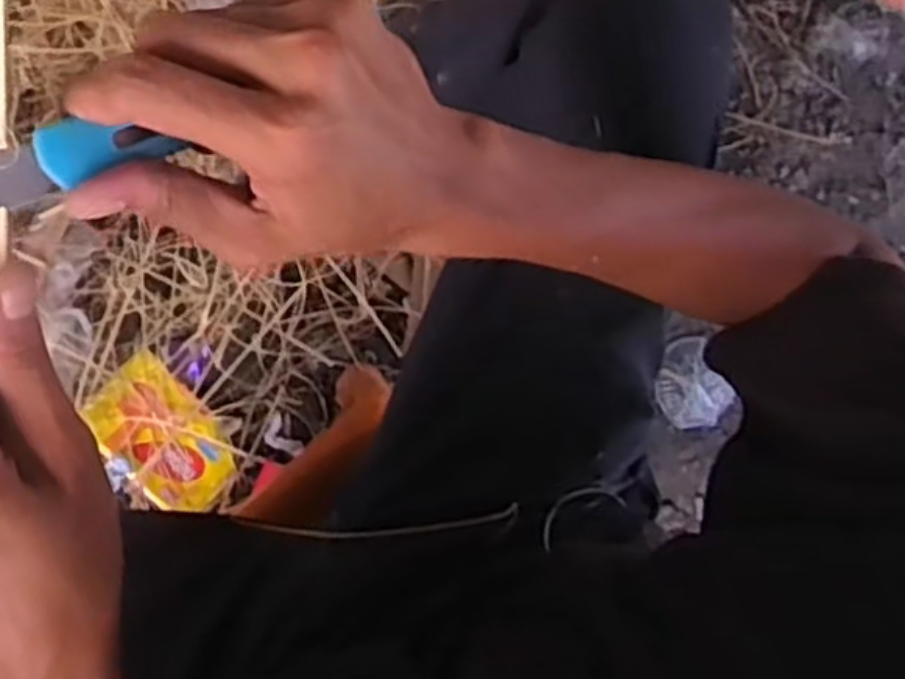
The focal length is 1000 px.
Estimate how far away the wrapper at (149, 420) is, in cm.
96.4
